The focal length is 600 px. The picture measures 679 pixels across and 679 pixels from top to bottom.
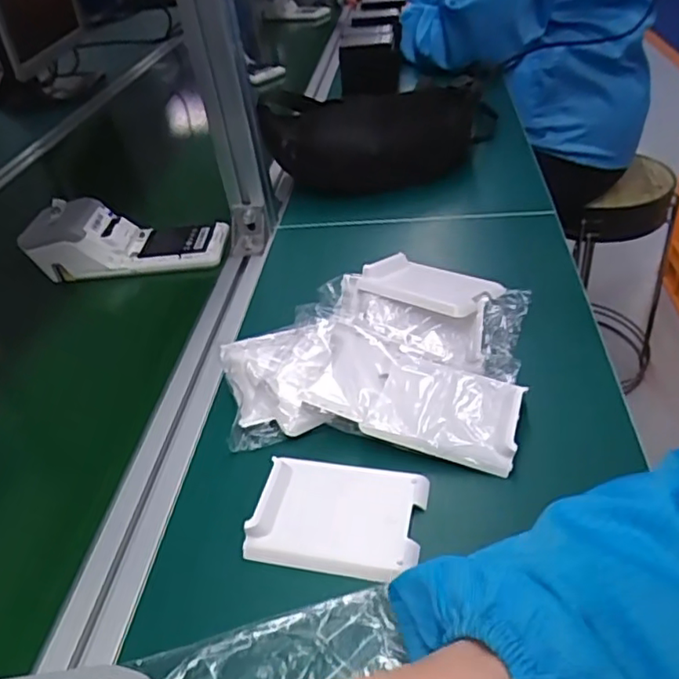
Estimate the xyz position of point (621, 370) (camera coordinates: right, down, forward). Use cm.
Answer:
(82.9, 9.1, 177.4)

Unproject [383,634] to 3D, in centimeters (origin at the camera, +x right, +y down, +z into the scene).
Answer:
(2.2, 14.9, 30.5)

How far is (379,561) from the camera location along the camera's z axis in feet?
1.102

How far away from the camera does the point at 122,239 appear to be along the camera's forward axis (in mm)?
646

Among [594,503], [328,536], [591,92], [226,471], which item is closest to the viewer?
[594,503]

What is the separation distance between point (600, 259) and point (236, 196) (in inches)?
48.35

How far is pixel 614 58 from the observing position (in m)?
1.034

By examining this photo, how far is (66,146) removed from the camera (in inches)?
54.07

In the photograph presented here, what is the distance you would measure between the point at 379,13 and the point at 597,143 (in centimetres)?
46.0

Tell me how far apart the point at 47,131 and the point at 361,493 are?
127.0 cm

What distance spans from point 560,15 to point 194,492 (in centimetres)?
101.4

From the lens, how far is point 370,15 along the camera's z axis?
1.042 metres

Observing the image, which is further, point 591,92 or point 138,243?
point 591,92

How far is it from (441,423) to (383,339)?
84mm

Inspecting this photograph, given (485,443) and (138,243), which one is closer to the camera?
(485,443)

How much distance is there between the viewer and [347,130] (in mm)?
749

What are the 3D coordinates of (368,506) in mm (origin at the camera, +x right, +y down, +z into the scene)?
(17, 102, 368)

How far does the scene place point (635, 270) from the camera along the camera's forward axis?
1627 millimetres

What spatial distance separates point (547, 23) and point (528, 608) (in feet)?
3.573

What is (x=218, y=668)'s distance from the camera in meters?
0.305

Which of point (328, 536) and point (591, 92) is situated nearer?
point (328, 536)

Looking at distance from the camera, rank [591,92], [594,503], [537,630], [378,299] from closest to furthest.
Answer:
[537,630] → [594,503] → [378,299] → [591,92]

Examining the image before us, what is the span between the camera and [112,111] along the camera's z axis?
1.480 metres
